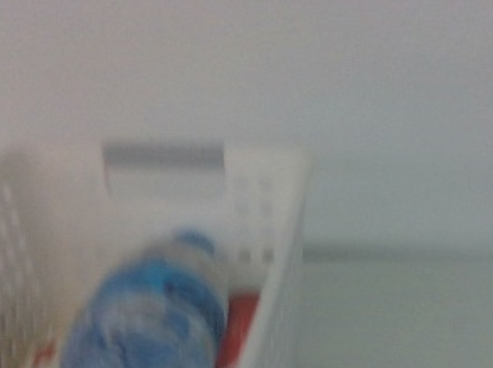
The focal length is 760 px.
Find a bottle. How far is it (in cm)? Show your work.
Pixel: (147, 331)
Edges: (86, 306), (224, 306)
Size in the image = 224 - 86 = 138 px
Real size ≈ 6.7 cm
Depth = focal length × real size / size in the image = 760 × 6.7 / 138 = 36.9 cm
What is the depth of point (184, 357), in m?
0.354
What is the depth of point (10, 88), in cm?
61.3
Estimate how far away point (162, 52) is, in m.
0.601
